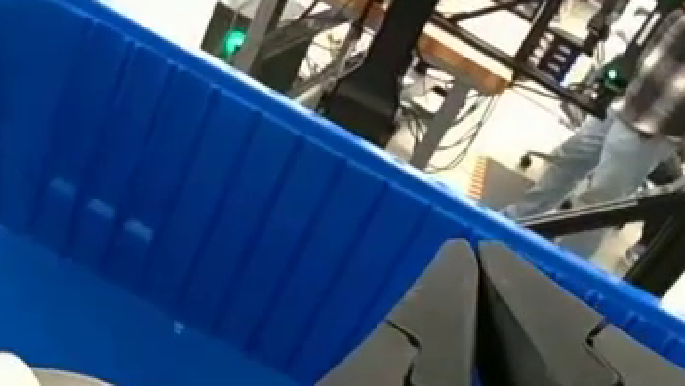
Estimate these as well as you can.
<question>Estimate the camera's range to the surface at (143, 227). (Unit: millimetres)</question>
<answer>487 millimetres or so.</answer>
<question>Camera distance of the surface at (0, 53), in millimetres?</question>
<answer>426 millimetres, roughly.</answer>
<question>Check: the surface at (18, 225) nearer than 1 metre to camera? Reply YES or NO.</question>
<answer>YES.</answer>
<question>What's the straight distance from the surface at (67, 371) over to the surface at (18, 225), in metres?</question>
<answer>Around 0.127 metres.</answer>
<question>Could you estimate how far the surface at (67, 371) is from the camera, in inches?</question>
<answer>The camera is 17.5 inches from the surface at (67, 371).</answer>
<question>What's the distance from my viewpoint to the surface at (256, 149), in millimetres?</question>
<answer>It's roughly 441 millimetres from the lens.</answer>
